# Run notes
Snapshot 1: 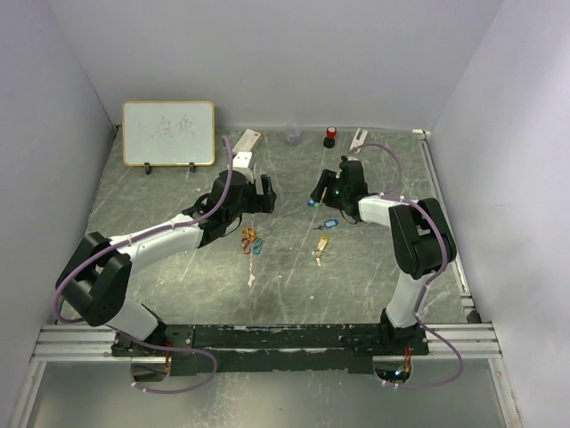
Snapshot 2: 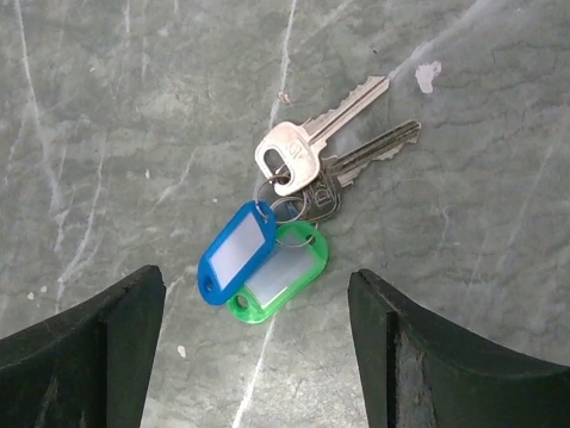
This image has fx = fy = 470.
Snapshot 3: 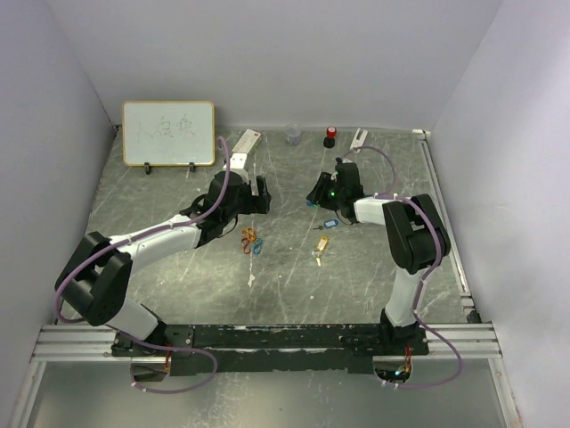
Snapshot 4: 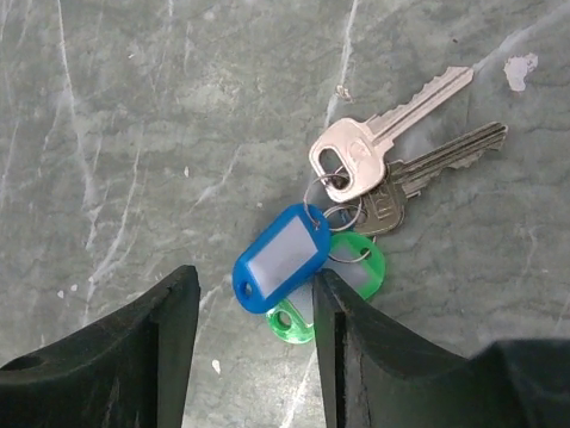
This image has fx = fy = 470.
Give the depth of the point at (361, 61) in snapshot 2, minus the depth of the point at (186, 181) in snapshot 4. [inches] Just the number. -0.9
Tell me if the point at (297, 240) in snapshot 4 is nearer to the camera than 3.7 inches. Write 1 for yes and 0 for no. 0
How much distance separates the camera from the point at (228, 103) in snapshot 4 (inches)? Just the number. 6.6
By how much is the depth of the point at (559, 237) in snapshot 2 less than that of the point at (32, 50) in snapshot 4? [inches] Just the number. 3.2
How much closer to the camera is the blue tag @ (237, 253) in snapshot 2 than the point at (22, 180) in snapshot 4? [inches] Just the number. 2.3
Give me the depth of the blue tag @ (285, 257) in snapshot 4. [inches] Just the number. 5.9
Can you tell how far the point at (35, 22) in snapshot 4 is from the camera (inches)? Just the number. 8.5
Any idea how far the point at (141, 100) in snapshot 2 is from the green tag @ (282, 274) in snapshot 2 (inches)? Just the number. 3.7
